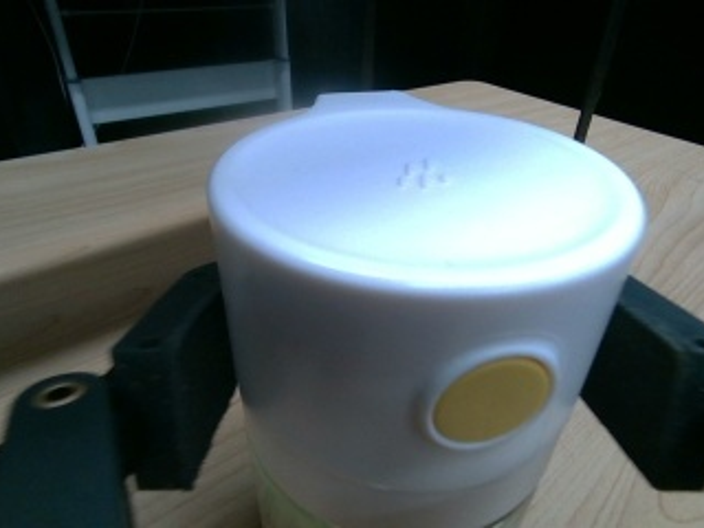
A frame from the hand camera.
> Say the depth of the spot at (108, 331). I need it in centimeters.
24.3
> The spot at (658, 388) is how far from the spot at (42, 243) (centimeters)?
25.6
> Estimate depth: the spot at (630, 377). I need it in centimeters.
7.7
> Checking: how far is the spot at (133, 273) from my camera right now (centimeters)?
24.3
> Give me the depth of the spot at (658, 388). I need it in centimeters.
7.1
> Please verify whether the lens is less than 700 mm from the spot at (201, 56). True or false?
False
